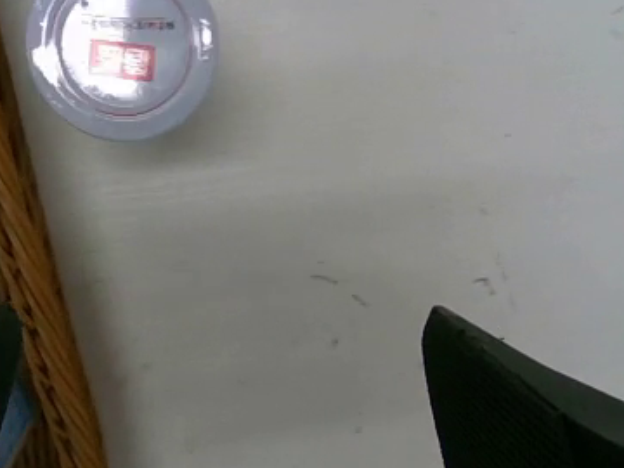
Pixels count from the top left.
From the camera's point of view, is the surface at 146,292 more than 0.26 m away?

yes

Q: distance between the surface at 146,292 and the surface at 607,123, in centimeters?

Best guess: 24.6 cm.

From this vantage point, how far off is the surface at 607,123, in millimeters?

The surface at 607,123 sits about 354 mm away.

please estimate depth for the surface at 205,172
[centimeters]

Roughly 32.1 cm from the viewpoint.

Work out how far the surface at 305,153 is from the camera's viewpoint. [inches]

12.9 in from the camera.

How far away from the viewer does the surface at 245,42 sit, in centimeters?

It's about 30.8 cm away.

